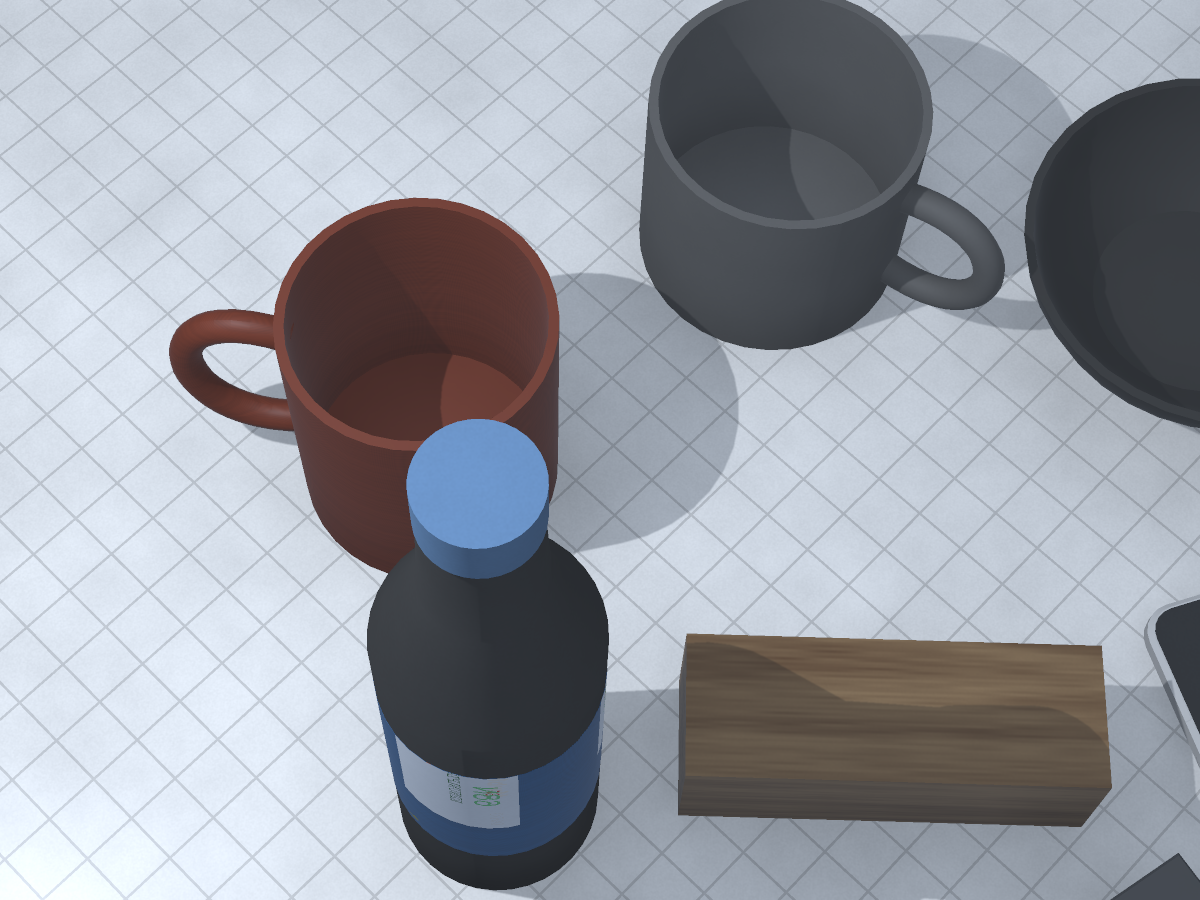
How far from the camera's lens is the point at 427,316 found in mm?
728

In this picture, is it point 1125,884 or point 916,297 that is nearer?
point 1125,884

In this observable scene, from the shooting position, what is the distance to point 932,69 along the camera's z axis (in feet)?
2.65

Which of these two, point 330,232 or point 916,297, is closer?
point 330,232

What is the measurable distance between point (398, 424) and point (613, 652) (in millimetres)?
103

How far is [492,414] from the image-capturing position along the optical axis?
0.74 meters

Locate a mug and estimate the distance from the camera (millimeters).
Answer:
(392, 356), 747 millimeters

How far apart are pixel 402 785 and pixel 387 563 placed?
0.342ft

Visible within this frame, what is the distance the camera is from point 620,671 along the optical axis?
27.98 inches

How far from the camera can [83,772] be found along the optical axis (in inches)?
27.31

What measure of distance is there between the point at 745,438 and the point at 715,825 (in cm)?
12.9

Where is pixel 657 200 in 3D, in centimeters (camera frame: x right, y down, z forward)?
(1.8, -7.8, 72.2)

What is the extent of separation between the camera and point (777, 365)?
0.76 meters

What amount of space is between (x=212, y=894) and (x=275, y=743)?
0.161 ft

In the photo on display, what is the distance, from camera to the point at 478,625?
0.52 m

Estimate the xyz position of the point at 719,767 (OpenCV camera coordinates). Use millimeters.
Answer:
(34, 91, 656)

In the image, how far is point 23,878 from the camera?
26.76 inches

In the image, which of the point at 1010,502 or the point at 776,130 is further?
the point at 776,130
